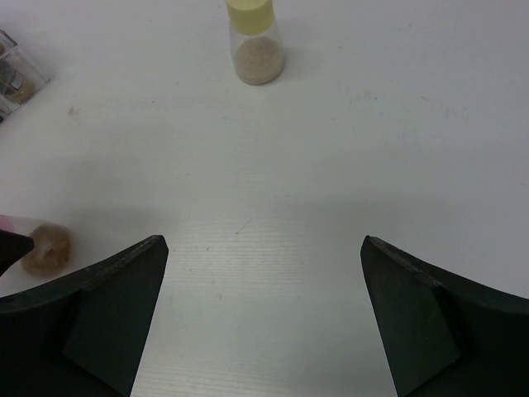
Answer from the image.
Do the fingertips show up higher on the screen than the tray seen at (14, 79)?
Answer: No.
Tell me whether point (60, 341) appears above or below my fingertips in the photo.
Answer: Below.
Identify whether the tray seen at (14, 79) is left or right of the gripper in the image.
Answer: Left.
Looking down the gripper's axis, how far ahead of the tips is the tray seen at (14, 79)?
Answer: About 11.3in.
